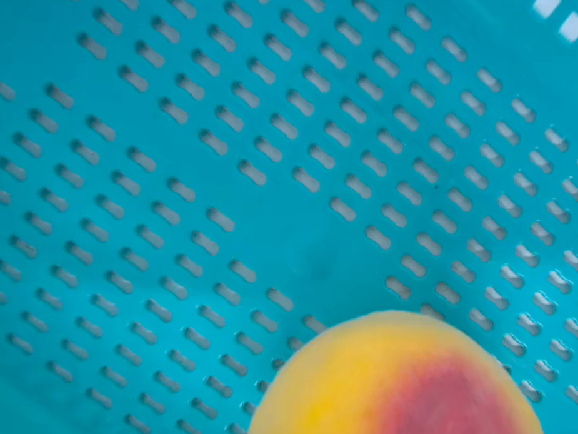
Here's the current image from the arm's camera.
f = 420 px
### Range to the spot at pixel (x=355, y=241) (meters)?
The spot at pixel (x=355, y=241) sits about 0.144 m away.

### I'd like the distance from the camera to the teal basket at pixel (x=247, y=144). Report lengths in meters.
0.152 m, roughly.

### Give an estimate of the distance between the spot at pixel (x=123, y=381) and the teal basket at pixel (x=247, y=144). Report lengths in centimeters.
Straight line: 8.8 cm.

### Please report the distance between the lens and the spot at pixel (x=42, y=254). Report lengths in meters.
Approximately 0.167 m.

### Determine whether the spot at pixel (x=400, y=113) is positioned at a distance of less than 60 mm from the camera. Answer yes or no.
no

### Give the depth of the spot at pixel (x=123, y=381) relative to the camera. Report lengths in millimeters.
Around 163 mm.

